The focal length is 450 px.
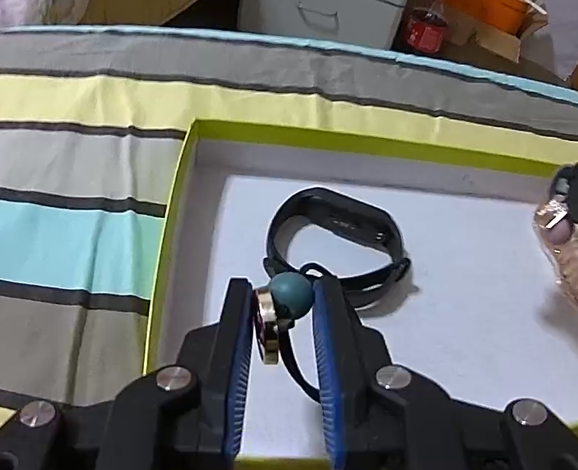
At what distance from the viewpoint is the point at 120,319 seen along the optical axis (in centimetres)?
18.0

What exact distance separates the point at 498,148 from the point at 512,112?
2.15 inches

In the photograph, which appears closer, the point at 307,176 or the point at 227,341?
the point at 227,341

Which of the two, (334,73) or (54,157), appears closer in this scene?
(54,157)

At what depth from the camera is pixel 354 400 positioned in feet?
0.243

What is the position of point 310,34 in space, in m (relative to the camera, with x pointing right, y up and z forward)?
(0.052, 0.472, 0.991)

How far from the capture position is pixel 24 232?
0.192 m

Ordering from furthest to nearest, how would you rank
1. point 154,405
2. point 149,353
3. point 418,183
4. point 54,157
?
point 418,183
point 54,157
point 149,353
point 154,405

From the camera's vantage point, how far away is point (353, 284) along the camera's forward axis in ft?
0.617

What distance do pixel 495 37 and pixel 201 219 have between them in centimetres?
110.7

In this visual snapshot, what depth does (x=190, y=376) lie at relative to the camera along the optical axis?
0.077m

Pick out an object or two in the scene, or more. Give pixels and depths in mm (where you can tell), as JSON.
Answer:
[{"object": "striped tablecloth", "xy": [9, 228], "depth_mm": 190}, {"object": "black wristband", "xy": [342, 227], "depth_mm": 216}, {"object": "black cord necklace", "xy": [287, 294]}, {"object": "green-rimmed white tray", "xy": [170, 243], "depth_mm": 179}]

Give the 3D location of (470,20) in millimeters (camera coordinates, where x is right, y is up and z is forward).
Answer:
(482, 545, 1006)

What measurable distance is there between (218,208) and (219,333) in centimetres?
13.4

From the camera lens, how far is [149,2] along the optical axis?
0.684 meters

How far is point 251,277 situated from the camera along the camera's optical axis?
201 millimetres

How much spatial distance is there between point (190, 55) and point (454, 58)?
996 millimetres

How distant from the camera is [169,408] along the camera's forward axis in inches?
2.80
